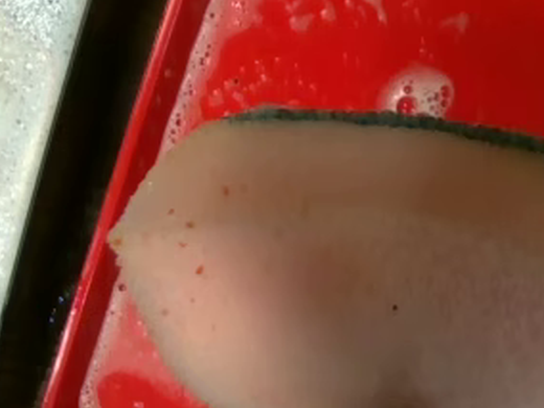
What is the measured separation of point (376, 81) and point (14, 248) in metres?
0.148

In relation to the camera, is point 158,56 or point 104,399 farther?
point 104,399

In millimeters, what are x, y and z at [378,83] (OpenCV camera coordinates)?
(42, -47, 239)

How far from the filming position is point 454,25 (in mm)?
234

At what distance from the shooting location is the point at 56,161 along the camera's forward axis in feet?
0.795

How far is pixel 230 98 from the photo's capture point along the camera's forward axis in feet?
0.779

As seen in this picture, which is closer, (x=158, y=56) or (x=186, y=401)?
(x=158, y=56)

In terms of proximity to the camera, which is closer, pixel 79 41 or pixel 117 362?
pixel 79 41

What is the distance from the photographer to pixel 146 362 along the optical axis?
26.7 cm

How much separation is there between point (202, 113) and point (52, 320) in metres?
0.101

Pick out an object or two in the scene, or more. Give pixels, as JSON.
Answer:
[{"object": "pink sponge", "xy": [393, 286]}]

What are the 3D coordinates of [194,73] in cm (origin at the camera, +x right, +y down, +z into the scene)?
(-2.7, -4.8, 23.4)

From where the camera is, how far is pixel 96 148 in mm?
242

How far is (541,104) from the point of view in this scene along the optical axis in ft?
0.805

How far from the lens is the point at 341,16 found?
0.757 ft

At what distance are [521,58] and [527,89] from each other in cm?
1.3

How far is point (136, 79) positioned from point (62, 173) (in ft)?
0.146

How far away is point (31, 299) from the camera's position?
0.846ft
